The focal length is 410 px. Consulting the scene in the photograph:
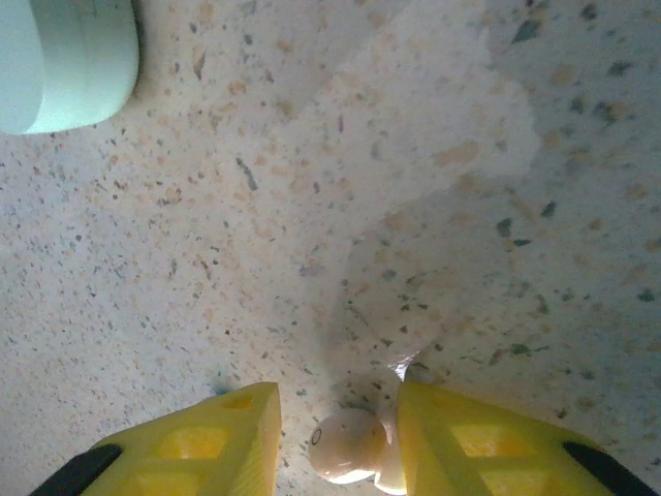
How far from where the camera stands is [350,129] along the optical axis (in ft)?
0.243

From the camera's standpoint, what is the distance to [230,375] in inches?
4.82

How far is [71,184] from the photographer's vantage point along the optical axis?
12.3 centimetres

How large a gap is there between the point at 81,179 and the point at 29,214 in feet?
0.137

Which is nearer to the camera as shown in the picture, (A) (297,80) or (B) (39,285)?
(A) (297,80)

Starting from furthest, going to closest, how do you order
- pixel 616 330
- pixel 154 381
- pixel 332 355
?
pixel 154 381
pixel 332 355
pixel 616 330

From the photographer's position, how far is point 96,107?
0.280 ft

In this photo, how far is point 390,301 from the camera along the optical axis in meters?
0.084

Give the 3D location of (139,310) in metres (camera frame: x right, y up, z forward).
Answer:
(-0.063, -0.019, 0.133)

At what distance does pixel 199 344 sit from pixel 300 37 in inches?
3.62

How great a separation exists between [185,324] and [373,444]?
0.066 m

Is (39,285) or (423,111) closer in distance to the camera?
(423,111)

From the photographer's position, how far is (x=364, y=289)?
87 mm

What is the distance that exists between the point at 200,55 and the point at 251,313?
6.2 centimetres

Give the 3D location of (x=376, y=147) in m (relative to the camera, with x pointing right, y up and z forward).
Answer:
(0.008, 0.019, 0.073)

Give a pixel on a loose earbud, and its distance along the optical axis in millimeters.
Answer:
(349, 445), 91 millimeters

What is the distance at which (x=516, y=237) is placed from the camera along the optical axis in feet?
0.221

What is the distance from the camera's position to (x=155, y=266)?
0.119 m
